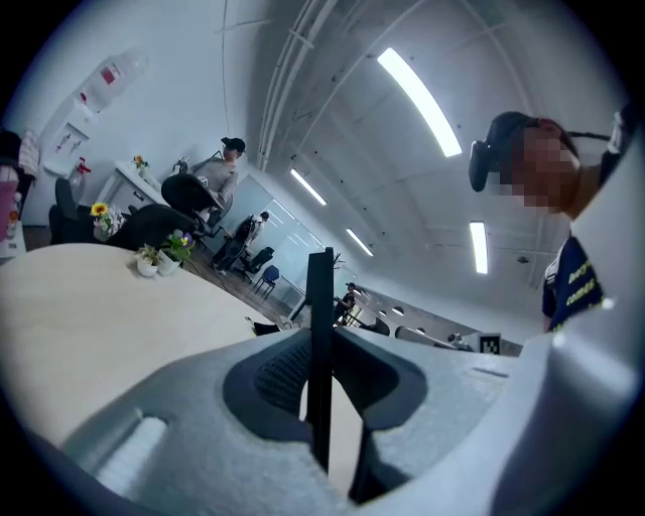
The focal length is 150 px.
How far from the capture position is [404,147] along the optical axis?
2173 millimetres

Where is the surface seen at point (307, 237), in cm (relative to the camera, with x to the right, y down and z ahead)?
(-47.5, -57.6, 491.5)

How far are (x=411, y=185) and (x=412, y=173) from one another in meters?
0.304

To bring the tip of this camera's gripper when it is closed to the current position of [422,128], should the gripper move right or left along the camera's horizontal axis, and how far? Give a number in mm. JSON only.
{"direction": "right", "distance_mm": 1530}

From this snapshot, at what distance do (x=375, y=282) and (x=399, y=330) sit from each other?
5.558m

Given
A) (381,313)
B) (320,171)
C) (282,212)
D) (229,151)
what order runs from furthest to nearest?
(381,313) > (282,212) > (320,171) > (229,151)

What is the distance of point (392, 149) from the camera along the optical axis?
2361mm

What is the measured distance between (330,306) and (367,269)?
6144mm

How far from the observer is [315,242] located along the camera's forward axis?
5.047m

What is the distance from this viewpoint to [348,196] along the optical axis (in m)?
4.274

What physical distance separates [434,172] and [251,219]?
365.4 cm

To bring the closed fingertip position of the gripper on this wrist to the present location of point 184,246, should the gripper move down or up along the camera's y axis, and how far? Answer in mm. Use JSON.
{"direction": "up", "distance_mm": 80}

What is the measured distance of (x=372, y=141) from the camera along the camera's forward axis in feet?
8.097

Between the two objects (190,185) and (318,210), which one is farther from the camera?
(318,210)

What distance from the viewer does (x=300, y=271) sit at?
15.948 ft

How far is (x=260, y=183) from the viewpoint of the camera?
4105 mm

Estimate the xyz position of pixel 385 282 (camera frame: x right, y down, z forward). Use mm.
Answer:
(2204, 973, 5060)

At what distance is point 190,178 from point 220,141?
2786 mm

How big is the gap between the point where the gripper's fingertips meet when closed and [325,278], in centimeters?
3.6

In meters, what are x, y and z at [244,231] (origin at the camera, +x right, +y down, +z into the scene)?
(-1.592, -0.484, 2.892)

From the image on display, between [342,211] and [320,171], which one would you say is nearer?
[320,171]

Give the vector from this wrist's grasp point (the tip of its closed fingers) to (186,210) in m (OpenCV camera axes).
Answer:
(-0.560, -0.237, 0.377)

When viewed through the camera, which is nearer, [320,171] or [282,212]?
[320,171]

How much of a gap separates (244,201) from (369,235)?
4.134 meters

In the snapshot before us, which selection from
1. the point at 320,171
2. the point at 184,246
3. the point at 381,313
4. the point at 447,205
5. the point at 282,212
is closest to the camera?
the point at 184,246

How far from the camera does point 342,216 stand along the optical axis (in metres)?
5.243

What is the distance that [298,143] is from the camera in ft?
11.367
